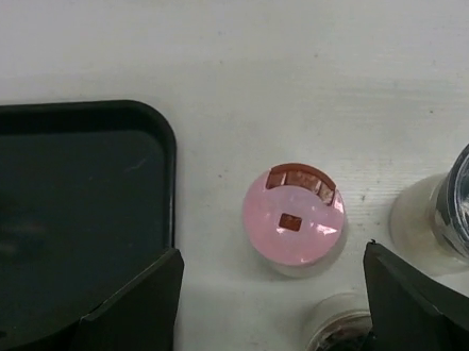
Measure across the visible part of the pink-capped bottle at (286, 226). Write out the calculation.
Actual span ≈ 4.5 cm
Edges: (255, 247), (339, 191)
Apparent span = √((339 − 255)² + (247 − 191)²) = 101 px
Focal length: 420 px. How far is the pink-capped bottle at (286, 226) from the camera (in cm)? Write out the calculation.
Distance from the camera = focal length × actual span / apparent span = 420 × 4.5 / 101 = 18.7 cm
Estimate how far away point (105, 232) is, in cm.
30.2
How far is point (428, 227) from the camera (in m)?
0.217
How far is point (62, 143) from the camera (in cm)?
31.3
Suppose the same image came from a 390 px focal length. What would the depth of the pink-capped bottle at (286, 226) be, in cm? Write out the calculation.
Distance from the camera = focal length × actual span / apparent span = 390 × 4.5 / 101 = 17.4 cm
